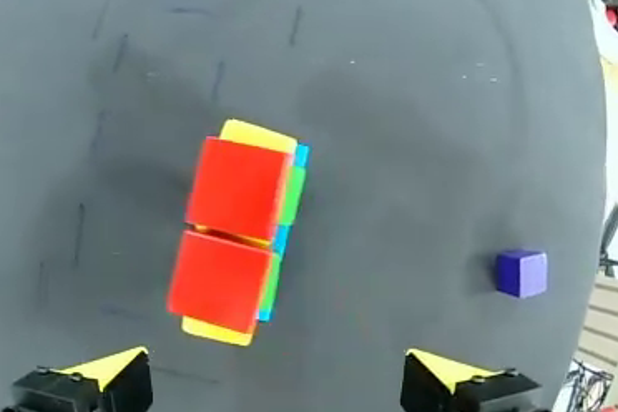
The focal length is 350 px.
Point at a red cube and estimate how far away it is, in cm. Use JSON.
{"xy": [220, 273], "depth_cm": 11.4}
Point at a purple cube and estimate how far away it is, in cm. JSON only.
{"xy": [519, 268], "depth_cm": 20.7}
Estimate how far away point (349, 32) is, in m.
0.231
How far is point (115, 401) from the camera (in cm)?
7.7
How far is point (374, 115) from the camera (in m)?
0.232
